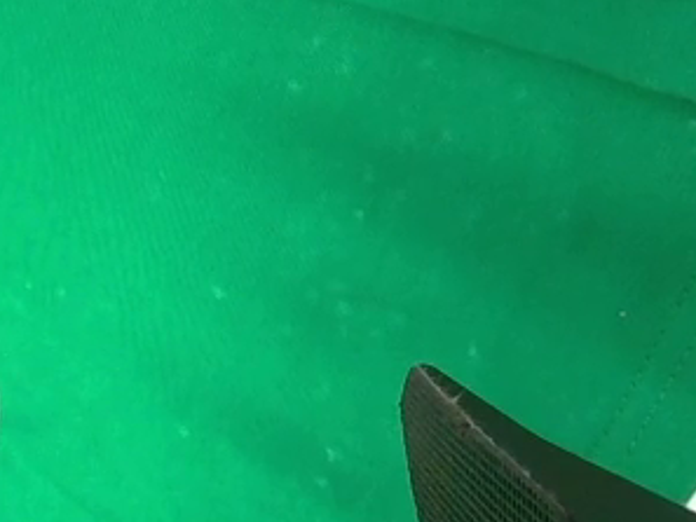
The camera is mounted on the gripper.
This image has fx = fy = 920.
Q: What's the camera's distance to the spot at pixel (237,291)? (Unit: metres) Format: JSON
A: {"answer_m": 0.233}
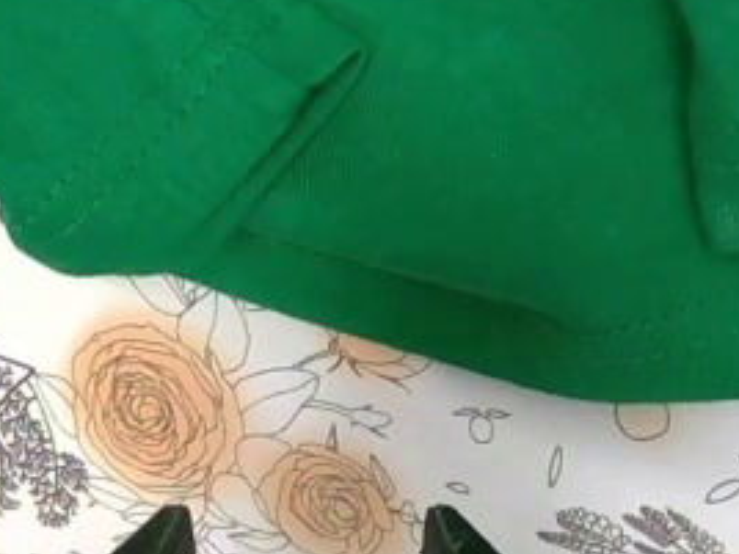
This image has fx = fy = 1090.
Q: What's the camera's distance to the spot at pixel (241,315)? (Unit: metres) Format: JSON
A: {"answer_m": 0.204}
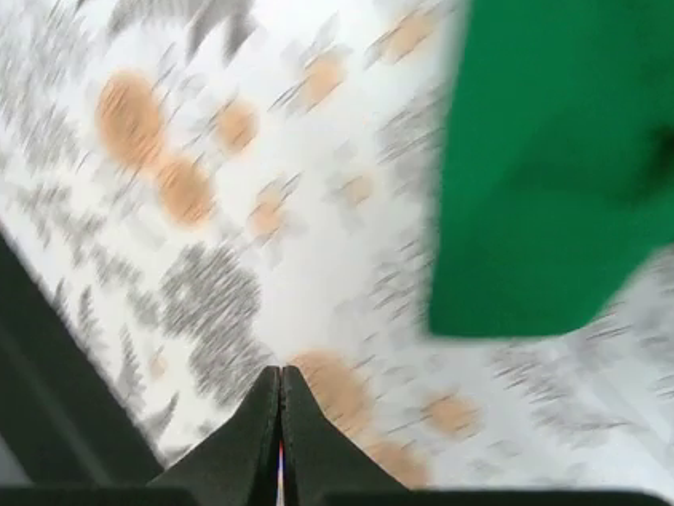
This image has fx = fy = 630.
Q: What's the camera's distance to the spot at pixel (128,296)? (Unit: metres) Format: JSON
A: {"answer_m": 0.300}
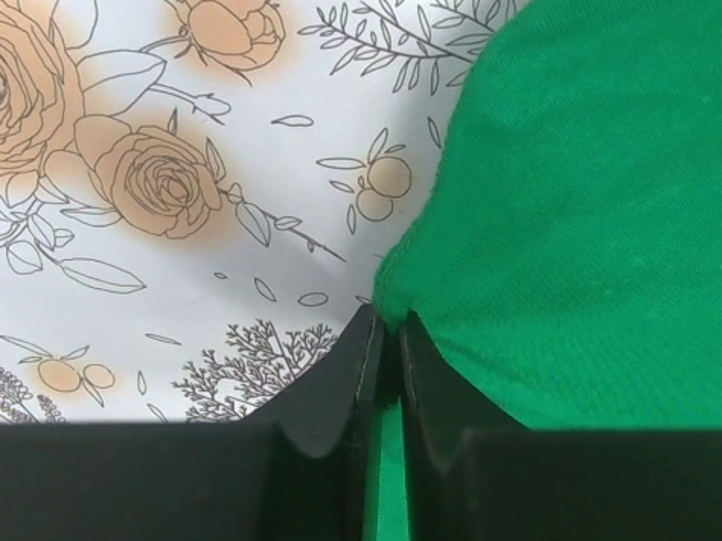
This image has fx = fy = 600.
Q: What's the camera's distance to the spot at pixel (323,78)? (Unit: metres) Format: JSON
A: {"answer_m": 0.124}
